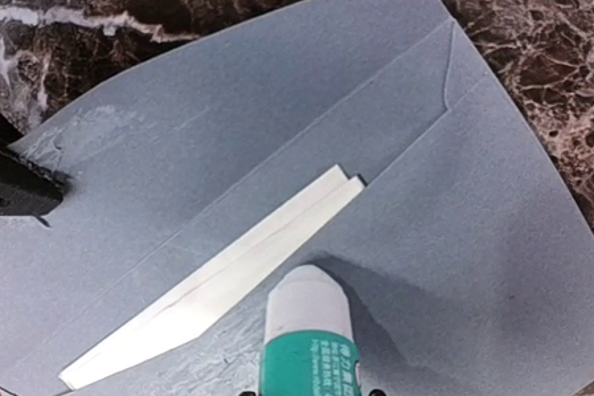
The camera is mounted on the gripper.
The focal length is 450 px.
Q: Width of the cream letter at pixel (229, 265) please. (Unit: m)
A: 0.014 m
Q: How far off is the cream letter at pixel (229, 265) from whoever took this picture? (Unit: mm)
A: 122 mm
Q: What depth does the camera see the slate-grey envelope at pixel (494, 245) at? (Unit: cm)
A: 10.9 cm
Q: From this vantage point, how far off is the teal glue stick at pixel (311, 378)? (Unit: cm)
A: 8.4 cm
